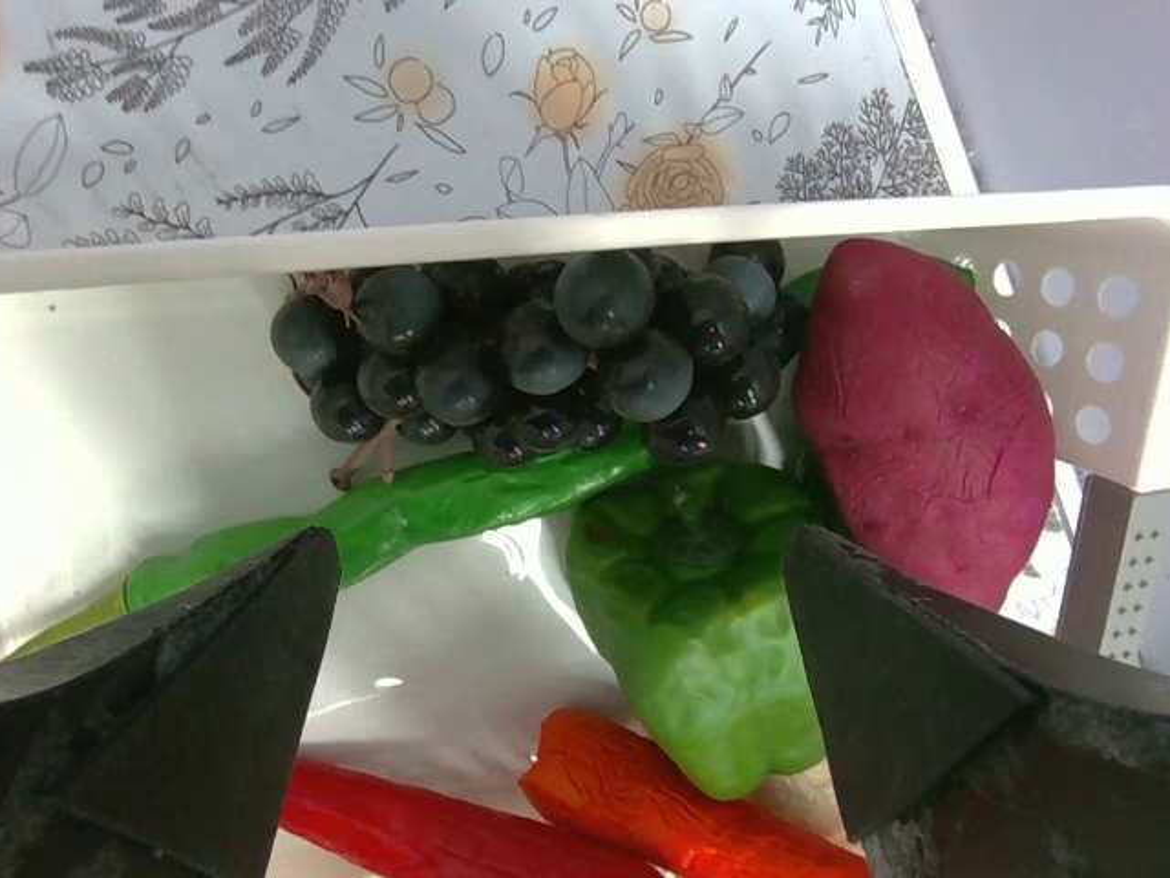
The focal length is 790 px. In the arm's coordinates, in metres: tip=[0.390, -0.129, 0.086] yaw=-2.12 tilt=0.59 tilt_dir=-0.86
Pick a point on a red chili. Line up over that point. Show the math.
Red chili: at (403, 824)
Going straight down, the gripper lands at: (527, 476)
Gap right in the picture ≈ -0.037 m
Gap up in the picture ≈ -0.110 m
Picture right, in the arm's axes = (cos(yaw), sin(yaw)) = (cos(-2.12), sin(-2.12)) = (-0.522, -0.853)
Picture up, in the arm's axes = (-sin(yaw), cos(yaw)) = (0.853, -0.522)
Move = gap right × picture right + gap up × picture up = -0.037 × (-0.522, -0.853) + (-0.110) × (0.853, -0.522) = (-0.075, 0.089) m
New position = tip + move = (0.390, -0.129) + (-0.075, 0.089) = (0.315, -0.040) m
Distance to move = √((-0.075)² + 0.089²) = 0.116 m
Already lined up (within 0.02 m)? 0.116 ≥ 0.02, so no
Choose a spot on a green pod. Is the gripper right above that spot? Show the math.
Green pod: at (403, 522)
Going straight down, the gripper lands at: (527, 476)
Gap right in the picture ≈ -0.030 m
Gap up in the picture ≈ -0.017 m
Picture right, in the arm's axes = (cos(yaw), sin(yaw)) = (cos(-2.12), sin(-2.12)) = (-0.522, -0.853)
Picture up, in the arm's axes = (-sin(yaw), cos(yaw)) = (0.853, -0.522)
Move = gap right × picture right + gap up × picture up = -0.030 × (-0.522, -0.853) + (-0.017) × (0.853, -0.522) = (0.001, 0.034) m
New position = tip + move = (0.390, -0.129) + (0.001, 0.034) = (0.391, -0.095) m
Distance to move = √(0.001² + 0.034²) = 0.034 m
Lined up (within 0.02 m)? 0.034 ≥ 0.02, so no
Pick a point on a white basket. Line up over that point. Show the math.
White basket: at (512, 235)
Going straight down, the gripper lands at: (527, 476)
Gap right in the picture ≈ -0.008 m
Gap up in the picture ≈ 0.056 m
Picture right, in the arm's axes = (cos(yaw), sin(yaw)) = (cos(-2.12), sin(-2.12)) = (-0.522, -0.853)
Picture up, in the arm's axes = (-sin(yaw), cos(yaw)) = (0.853, -0.522)
Move = gap right × picture right + gap up × picture up = -0.008 × (-0.522, -0.853) + 0.056 × (0.853, -0.522) = (0.052, -0.022) m
New position = tip + move = (0.390, -0.129) + (0.052, -0.022) = (0.442, -0.151) m
Distance to move = √(0.052² + (-0.022)²) = 0.056 m
Already lined up (within 0.02 m)? 0.056 ≥ 0.02, so no
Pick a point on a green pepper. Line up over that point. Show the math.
Green pepper: at (695, 622)
Going straight down, the gripper lands at: (527, 476)
Gap right in the picture ≈ 0.035 m
Gap up in the picture ≈ -0.030 m
Picture right, in the arm's axes = (cos(yaw), sin(yaw)) = (cos(-2.12), sin(-2.12)) = (-0.522, -0.853)
Picture up, in the arm's axes = (-sin(yaw), cos(yaw)) = (0.853, -0.522)
Move = gap right × picture right + gap up × picture up = 0.035 × (-0.522, -0.853) + (-0.030) × (0.853, -0.522) = (-0.044, -0.014) m
New position = tip + move = (0.390, -0.129) + (-0.044, -0.014) = (0.346, -0.143) m
Distance to move = √((-0.044)² + (-0.014)²) = 0.046 m
Already lined up (within 0.02 m)? 0.046 ≥ 0.02, so no
